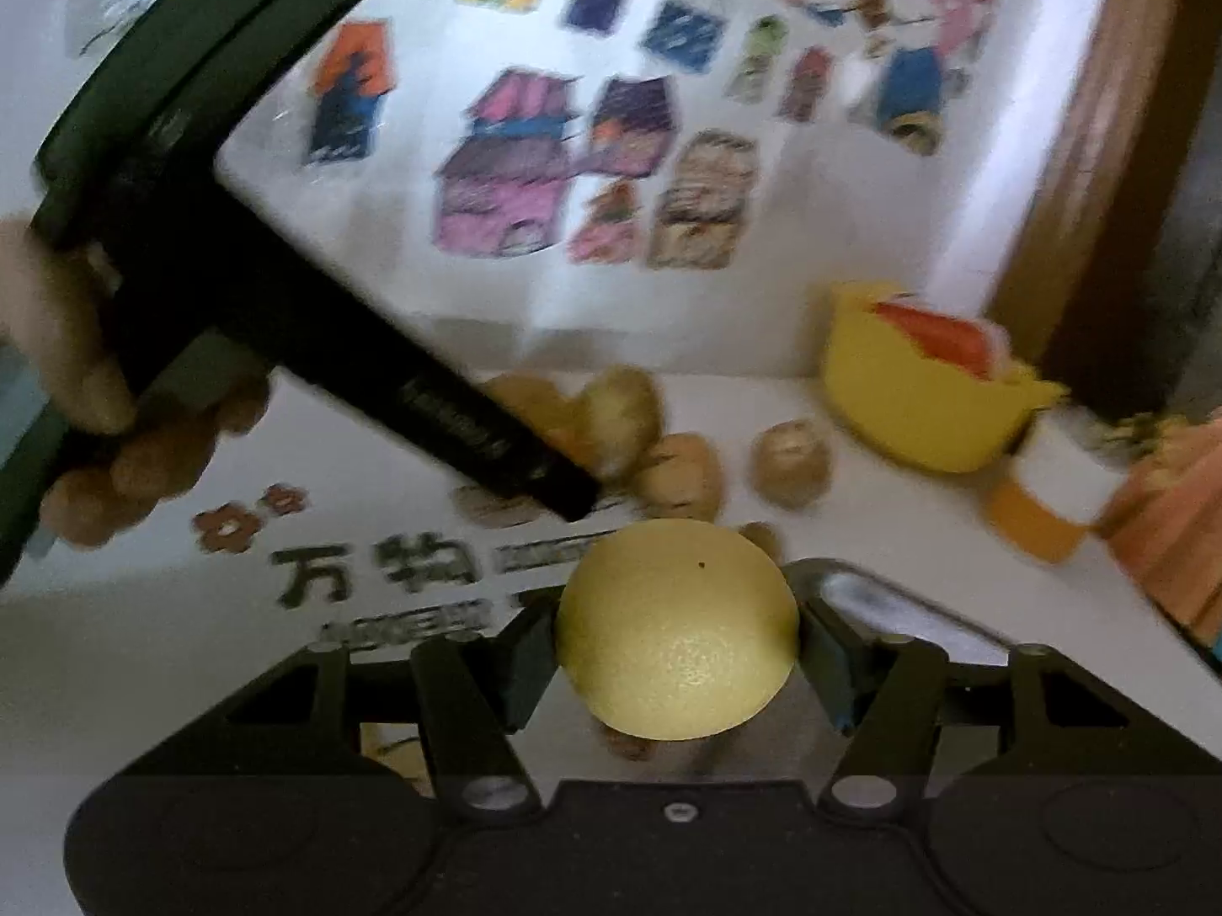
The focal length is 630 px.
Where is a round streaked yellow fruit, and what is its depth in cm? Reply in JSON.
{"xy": [675, 618], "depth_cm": 11.8}
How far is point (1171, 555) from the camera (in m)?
0.61
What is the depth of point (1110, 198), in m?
0.44
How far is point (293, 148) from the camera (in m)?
0.25
